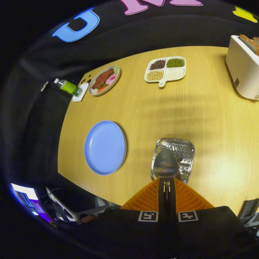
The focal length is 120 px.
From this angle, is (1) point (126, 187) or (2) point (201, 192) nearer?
(2) point (201, 192)

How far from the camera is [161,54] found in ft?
1.517

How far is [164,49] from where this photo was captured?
18.45 inches

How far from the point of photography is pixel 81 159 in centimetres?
50.7

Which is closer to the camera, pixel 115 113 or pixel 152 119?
pixel 152 119

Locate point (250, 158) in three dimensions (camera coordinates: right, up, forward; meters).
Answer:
(0.277, -0.082, 0.161)

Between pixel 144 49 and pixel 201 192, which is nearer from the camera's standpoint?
pixel 201 192

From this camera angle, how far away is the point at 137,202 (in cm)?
8.5

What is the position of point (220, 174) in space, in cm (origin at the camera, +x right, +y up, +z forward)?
(20.5, -12.4, 19.8)

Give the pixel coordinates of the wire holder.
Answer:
(183, 154)

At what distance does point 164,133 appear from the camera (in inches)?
12.57

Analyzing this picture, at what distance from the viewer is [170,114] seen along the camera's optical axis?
327 mm

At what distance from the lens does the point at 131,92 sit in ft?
1.489

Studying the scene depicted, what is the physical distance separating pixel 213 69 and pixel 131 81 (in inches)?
13.35

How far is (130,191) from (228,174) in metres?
0.289

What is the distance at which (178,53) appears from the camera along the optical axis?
0.408 metres

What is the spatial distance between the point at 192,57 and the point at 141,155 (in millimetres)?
486

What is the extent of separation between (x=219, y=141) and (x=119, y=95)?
0.421 m
